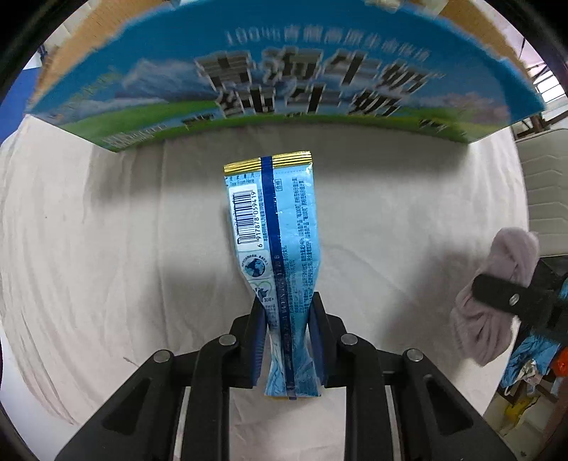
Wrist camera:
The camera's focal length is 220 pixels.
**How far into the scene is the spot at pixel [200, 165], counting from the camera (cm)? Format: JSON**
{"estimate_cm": 14.0}

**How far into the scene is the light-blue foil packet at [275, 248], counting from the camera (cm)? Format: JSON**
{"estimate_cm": 10.3}

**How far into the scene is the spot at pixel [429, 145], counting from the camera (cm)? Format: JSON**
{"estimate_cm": 14.4}

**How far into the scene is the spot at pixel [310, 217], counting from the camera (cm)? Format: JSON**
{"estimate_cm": 10.0}

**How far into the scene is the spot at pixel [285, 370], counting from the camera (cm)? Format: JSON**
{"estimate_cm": 10.9}

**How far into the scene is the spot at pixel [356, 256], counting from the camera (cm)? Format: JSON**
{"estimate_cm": 14.4}

